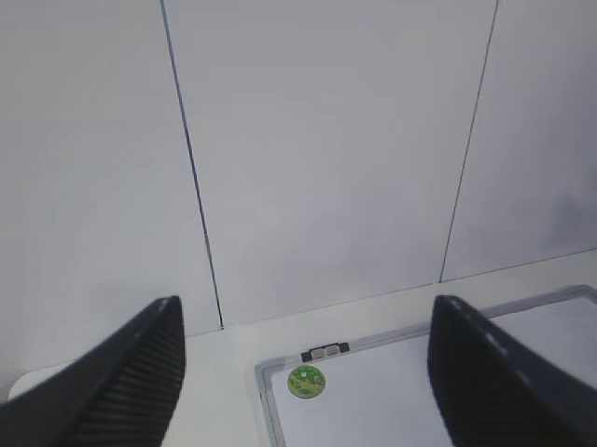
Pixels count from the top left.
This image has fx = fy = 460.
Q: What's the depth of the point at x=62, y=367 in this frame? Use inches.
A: The camera is 28.0 in from the point at x=62, y=367.
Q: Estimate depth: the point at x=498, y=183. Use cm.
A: It's roughly 74.1 cm from the lens.
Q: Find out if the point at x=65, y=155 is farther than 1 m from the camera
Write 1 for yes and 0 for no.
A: 0
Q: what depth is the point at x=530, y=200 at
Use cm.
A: That's 78.2 cm.
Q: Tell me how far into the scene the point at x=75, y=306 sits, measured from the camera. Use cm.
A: 66.1 cm.
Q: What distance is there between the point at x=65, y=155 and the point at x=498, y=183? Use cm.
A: About 62.6 cm apart.
